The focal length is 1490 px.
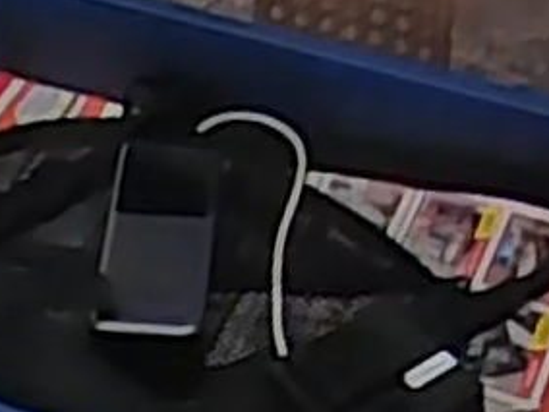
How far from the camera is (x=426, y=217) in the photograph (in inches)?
31.39

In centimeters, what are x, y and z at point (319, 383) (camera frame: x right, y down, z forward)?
(2.1, 8.1, 67.9)

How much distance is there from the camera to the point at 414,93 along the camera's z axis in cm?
79.0

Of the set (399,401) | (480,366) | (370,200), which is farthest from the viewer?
(370,200)

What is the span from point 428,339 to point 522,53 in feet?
3.101

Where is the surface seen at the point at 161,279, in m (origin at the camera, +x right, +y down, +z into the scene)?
(-0.054, 0.035, 0.714)

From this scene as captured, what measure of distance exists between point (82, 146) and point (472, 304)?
236mm

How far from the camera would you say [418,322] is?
2.387 ft

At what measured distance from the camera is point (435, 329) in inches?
28.52

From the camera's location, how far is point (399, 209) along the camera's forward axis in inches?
31.65

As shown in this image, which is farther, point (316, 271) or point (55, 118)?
point (55, 118)

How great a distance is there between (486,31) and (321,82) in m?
0.855

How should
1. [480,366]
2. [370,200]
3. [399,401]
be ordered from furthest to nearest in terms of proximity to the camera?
[370,200], [480,366], [399,401]

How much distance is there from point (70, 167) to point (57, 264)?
0.257 feet

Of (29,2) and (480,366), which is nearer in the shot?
(480,366)

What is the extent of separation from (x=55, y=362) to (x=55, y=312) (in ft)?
0.083

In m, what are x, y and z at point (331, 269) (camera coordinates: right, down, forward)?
(0.029, 0.033, 0.764)

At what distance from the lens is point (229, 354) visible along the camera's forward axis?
2.450ft

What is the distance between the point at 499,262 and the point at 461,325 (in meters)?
0.050

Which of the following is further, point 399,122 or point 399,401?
point 399,122

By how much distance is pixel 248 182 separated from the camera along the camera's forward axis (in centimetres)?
79.8

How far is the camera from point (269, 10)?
3.009 ft

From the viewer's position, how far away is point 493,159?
0.800m
